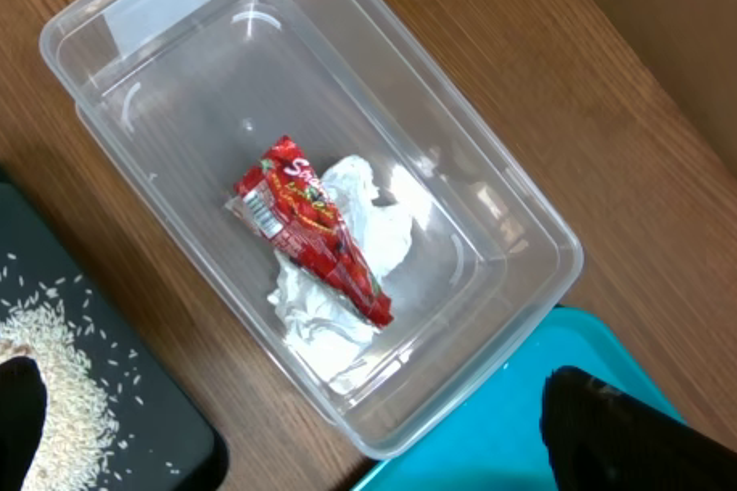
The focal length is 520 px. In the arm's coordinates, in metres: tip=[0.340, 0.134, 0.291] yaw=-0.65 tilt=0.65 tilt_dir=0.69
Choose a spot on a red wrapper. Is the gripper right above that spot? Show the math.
Red wrapper: pixel (285, 206)
Where the gripper would land: (224, 318)
Gap right in the image: about 0.034 m
Gap up in the image: about 0.073 m
Image right, in the arm's axes = (cos(yaw), sin(yaw)) = (cos(-0.65), sin(-0.65)) = (0.796, -0.605)
Image up, in the arm's axes = (-sin(yaw), cos(yaw)) = (0.605, 0.796)
Move = gap right * image right + gap up * image up = 0.034 * (0.796, -0.605) + 0.073 * (0.605, 0.796) = (0.071, 0.038) m
New position = tip + move = (0.340, 0.134) + (0.071, 0.038) = (0.411, 0.172) m
Length of the move = sqrt(0.071^2 + 0.038^2) = 0.081 m
Lined up (within 0.02 m)? 0.081 >= 0.02, so no
